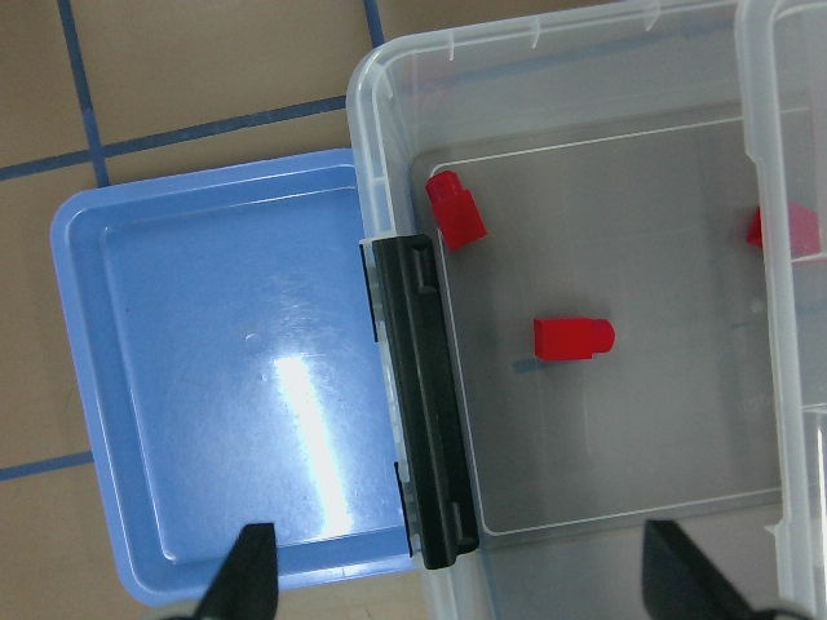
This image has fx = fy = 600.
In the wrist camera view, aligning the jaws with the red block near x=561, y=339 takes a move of 10 cm to the right and 1 cm up.
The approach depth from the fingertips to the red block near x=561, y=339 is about 30 cm.
